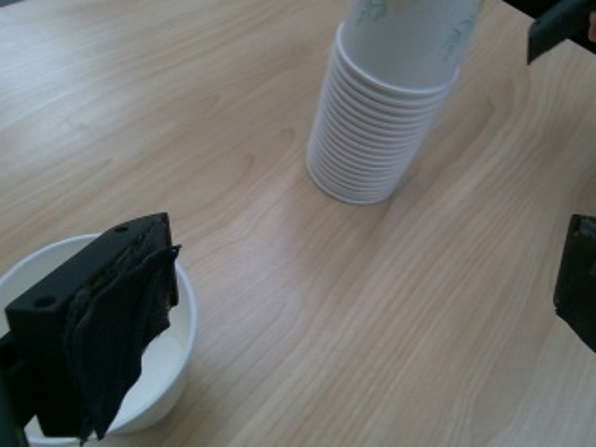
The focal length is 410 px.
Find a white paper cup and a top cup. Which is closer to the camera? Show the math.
White paper cup: pixel (10, 287), depth ≈ 14.1 cm
Top cup: pixel (405, 36), depth ≈ 18.7 cm
Comparison: 14.1 < 18.7
Answer: white paper cup
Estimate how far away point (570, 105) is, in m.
0.413
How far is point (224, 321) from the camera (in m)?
0.227
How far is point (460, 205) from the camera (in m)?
0.308
